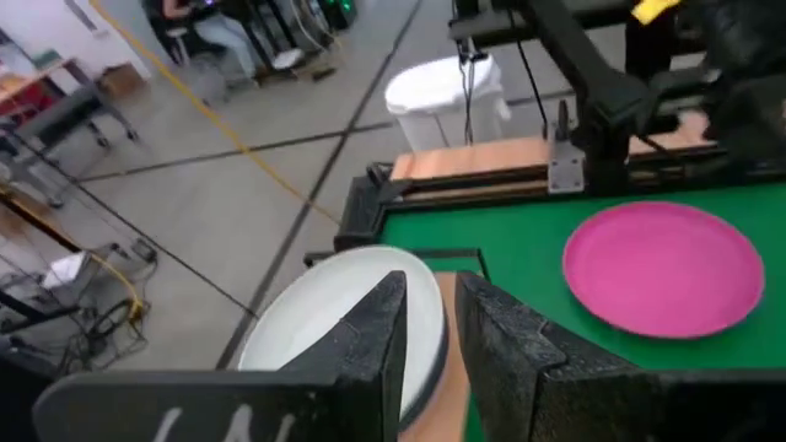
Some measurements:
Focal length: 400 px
Q1. From the tips of the fingers, how far is it to the top plate located at (x=310, y=301)?
A1. I estimate 28.2cm.

